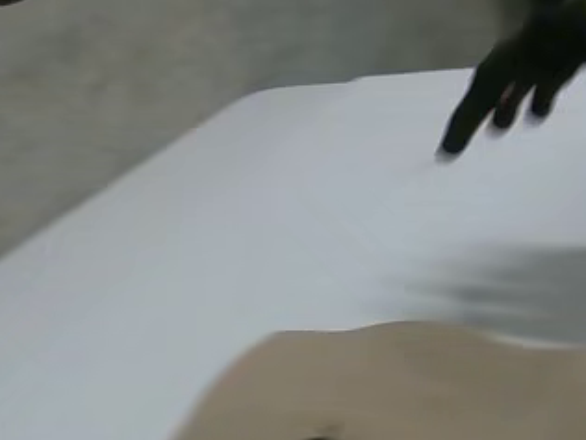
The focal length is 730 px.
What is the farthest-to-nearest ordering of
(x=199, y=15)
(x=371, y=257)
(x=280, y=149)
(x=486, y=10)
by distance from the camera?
(x=486, y=10)
(x=199, y=15)
(x=280, y=149)
(x=371, y=257)

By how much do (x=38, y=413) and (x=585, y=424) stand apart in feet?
1.072

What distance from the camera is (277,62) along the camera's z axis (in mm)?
1045

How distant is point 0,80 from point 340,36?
595 millimetres

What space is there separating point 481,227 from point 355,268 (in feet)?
0.302

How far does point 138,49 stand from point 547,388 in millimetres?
652

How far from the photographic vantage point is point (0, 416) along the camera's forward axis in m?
0.480

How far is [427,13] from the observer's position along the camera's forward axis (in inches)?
54.01

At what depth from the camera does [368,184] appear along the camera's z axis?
622 mm

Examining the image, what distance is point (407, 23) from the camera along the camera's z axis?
1.314 metres

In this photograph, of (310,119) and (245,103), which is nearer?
(310,119)

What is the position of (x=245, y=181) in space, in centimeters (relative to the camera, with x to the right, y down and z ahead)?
(-4.7, -3.9, 71.5)

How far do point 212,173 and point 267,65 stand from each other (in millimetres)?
321

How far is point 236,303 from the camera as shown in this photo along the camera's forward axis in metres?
0.514

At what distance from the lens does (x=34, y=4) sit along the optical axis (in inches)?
29.18

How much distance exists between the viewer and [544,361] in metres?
0.366

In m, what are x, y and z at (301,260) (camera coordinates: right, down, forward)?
(0.006, 0.029, 0.541)

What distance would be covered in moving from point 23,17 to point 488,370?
0.596 meters

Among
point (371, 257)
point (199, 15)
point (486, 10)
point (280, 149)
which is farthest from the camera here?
point (486, 10)

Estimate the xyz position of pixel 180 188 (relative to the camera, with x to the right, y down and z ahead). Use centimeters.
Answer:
(-11.6, -3.4, 75.1)

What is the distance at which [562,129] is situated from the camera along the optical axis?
23.75 inches

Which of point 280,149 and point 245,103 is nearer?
point 280,149

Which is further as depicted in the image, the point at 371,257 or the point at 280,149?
the point at 280,149
